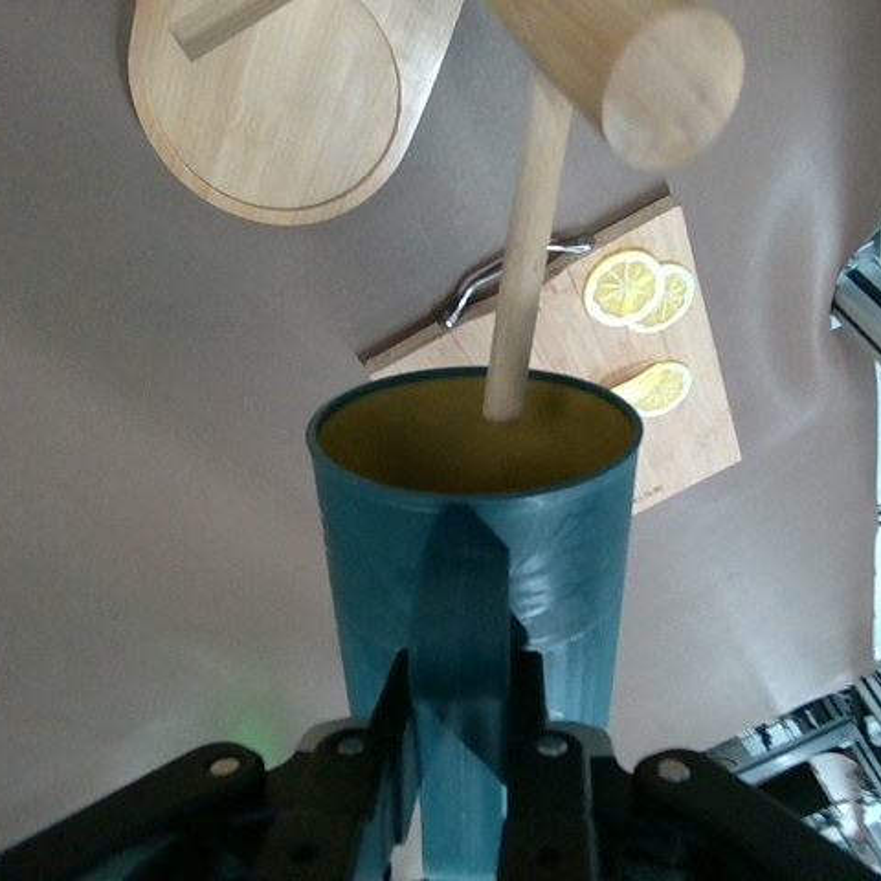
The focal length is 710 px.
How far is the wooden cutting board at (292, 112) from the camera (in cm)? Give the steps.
Physical size ≈ 13.7 cm
Opposite edges: (138, 112), (421, 112)
Apparent size = 421 - 138 = 283 px
Distance from the camera = focal length · physical size / apparent size = 710 · 13.7 / 283 = 34.4 cm
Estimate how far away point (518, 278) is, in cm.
15.7
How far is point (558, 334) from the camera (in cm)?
51.4
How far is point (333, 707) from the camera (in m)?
0.865
